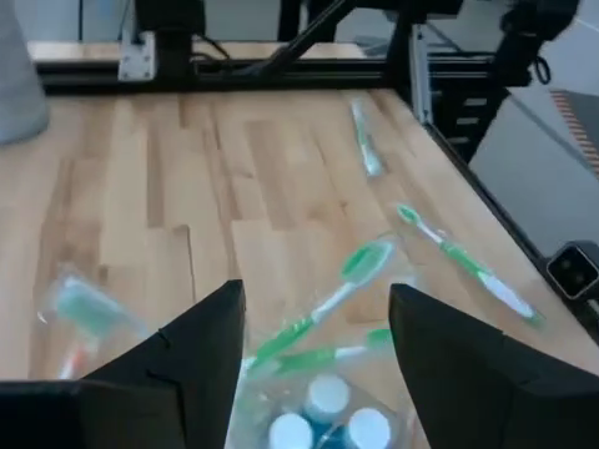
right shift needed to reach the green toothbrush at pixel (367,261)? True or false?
true
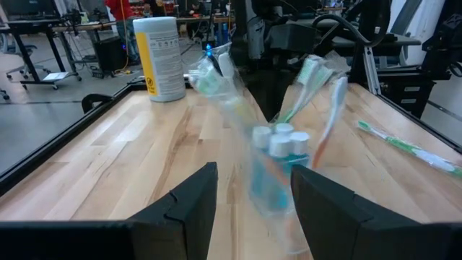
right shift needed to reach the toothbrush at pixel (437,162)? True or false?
true
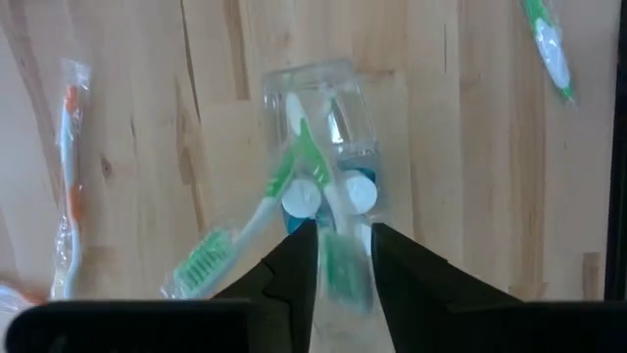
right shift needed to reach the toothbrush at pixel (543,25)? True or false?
true
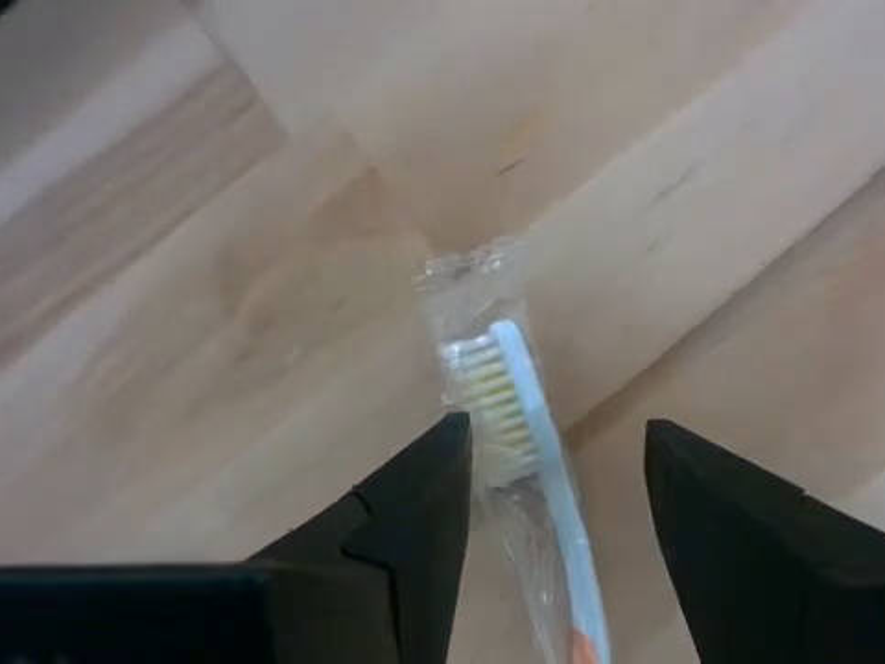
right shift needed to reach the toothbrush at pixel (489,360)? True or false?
false
